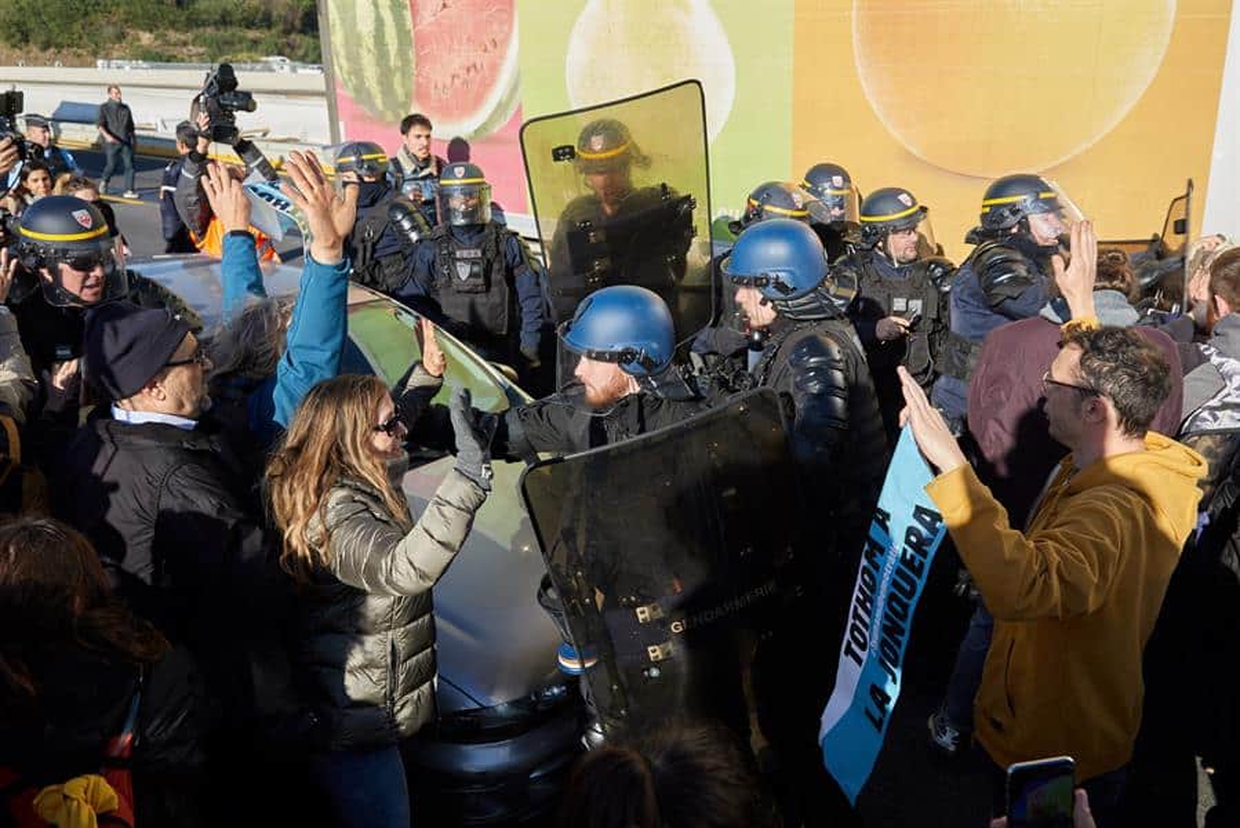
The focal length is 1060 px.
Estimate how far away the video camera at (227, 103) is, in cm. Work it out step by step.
Edges: (237, 78), (201, 134)
True size ≈ 29.1 cm
Size in pixels = √((237 - 201)² + (134 - 78)²) = 67 px
Depth = focal length × true size / size in pixels = 1060 × 29.1 / 67 = 460.4 cm
